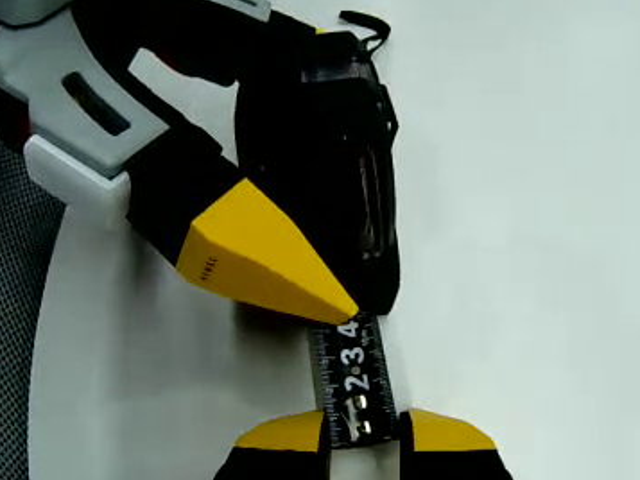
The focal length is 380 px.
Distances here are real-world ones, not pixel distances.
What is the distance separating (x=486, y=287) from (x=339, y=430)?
85 millimetres

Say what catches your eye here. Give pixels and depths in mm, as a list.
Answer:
- blade (354, 382): 112 mm
- black tape measure (336, 171): 96 mm

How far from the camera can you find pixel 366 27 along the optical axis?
286mm

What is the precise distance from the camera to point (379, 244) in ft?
0.371

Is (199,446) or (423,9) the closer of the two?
(199,446)

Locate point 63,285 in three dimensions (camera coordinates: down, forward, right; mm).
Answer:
(29, 189, -154)

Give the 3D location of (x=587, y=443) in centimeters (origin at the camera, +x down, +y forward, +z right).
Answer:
(8.0, 10.2, 9.7)

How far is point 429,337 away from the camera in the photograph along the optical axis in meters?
0.142

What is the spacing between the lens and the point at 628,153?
0.542 feet

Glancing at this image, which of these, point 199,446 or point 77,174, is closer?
point 77,174

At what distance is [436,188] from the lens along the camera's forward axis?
0.586ft

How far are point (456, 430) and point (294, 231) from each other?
68 mm

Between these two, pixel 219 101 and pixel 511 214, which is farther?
pixel 219 101

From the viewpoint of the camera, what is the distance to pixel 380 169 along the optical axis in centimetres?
9.6

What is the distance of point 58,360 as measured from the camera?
0.534ft

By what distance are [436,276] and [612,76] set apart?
22.6 cm

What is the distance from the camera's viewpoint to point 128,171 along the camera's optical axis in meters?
0.087

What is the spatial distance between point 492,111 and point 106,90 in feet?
0.661
